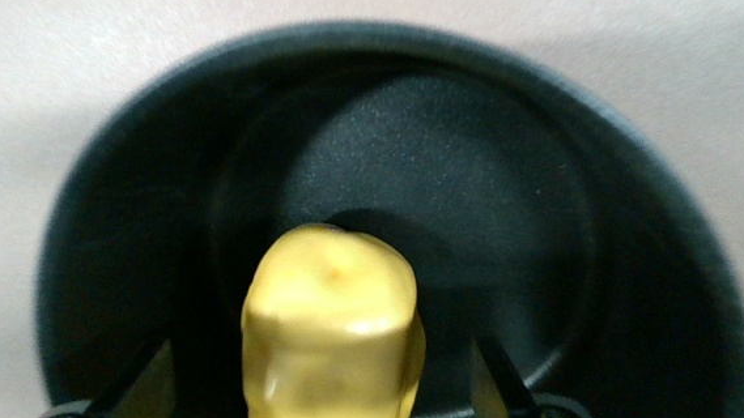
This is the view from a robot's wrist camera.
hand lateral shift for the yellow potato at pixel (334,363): 4 millimeters right
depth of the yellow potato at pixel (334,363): 148 millimeters
